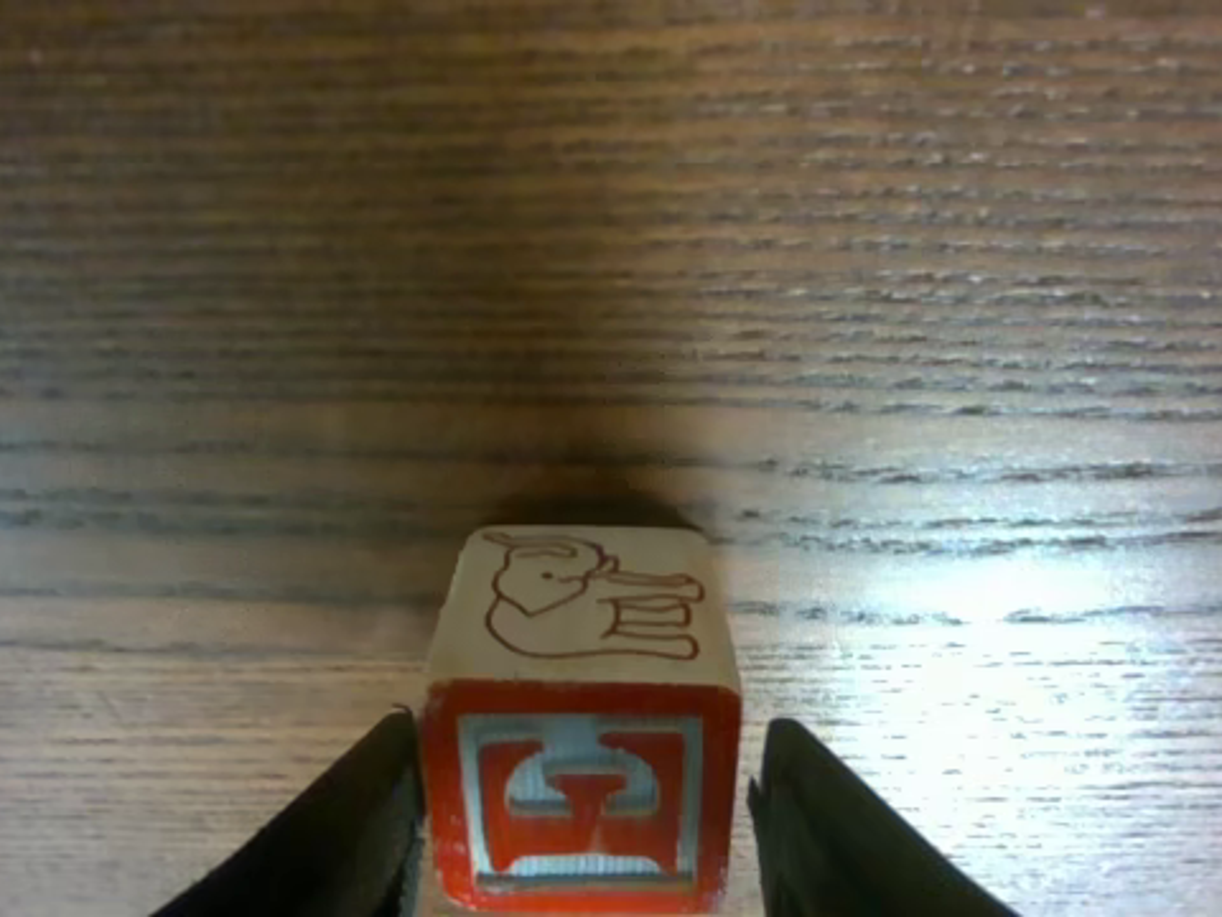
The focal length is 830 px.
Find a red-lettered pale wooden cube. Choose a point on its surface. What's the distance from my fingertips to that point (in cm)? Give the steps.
Where the fingertips would meet: at (586, 759), depth ≈ 9.5 cm
Red-lettered pale wooden cube: at (581, 717), depth ≈ 7.8 cm
Ahead = object depth - fingertip depth = 7.8 - 9.5 = -1.7 cm
Right of the fingertips ≈ 0.0 cm
Down from the fingertips ≈ -1.0 cm
Straight-line distance = sqrt(ahead^2 + right^2 + down^2) = sqrt((-1.7)^2 + 0.0^2 + (-1.0)^2) = 2.0 cm
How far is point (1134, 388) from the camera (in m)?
0.096
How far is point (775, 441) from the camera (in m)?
0.099
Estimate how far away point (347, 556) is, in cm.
10.6
